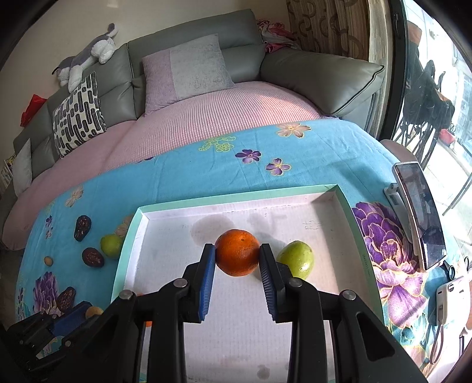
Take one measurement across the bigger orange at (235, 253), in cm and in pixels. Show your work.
Real size ~ 3.5 cm
Opposite edges: (234, 276), (238, 229)
Apparent size = sqrt((238 - 234)**2 + (276 - 229)**2) = 47 px
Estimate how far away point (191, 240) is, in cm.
23.3
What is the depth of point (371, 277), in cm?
13.9
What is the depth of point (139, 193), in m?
0.32
